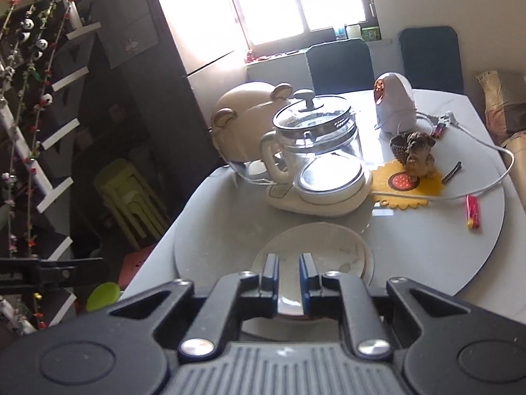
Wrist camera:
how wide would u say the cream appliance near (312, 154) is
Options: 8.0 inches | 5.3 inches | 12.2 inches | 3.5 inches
8.0 inches

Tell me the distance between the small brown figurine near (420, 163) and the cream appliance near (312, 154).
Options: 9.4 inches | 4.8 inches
9.4 inches

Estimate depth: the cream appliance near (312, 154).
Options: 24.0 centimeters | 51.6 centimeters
51.6 centimeters

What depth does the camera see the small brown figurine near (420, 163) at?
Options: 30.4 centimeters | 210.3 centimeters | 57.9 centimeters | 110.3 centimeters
57.9 centimeters

